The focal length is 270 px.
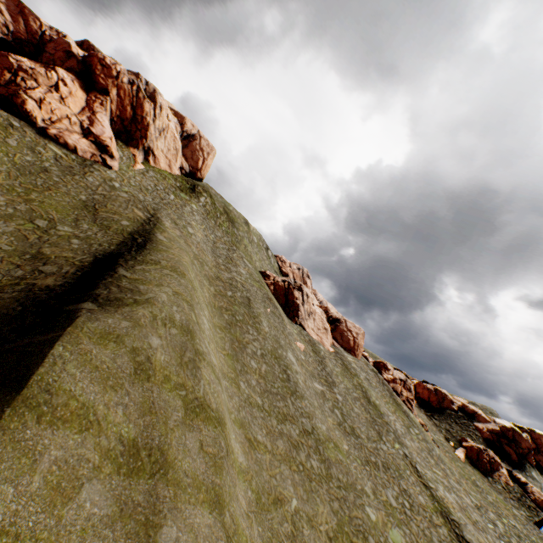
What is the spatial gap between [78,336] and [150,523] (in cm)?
723

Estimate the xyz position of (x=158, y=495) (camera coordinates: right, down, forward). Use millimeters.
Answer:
(-4116, 8125, 9867)

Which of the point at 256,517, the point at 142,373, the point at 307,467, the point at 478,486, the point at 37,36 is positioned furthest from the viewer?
the point at 478,486

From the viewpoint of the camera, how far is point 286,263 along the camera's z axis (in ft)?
239

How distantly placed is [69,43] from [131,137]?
491 inches

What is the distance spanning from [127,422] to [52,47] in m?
48.7

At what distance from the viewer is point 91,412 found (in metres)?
9.83

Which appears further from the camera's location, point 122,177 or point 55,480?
point 122,177

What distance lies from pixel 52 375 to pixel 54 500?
3.71 m

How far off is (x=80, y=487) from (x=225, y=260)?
34.2m

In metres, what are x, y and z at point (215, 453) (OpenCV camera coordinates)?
(-2.75, 8.87, 13.23)

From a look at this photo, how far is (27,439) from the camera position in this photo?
808 centimetres

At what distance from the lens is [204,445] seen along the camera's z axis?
1303cm

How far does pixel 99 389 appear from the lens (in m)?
10.5

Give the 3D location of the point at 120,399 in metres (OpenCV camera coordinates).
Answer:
(-6.12, 5.16, 10.97)

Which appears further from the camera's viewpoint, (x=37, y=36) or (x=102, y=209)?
(x=37, y=36)

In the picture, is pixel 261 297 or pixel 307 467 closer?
pixel 307 467

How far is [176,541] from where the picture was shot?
29.8ft

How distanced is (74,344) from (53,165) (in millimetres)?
26577

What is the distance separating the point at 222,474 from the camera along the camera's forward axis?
1286 centimetres

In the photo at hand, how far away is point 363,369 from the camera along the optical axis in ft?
156

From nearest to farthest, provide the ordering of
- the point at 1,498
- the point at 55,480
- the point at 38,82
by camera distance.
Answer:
the point at 1,498
the point at 55,480
the point at 38,82

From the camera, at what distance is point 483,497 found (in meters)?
39.0
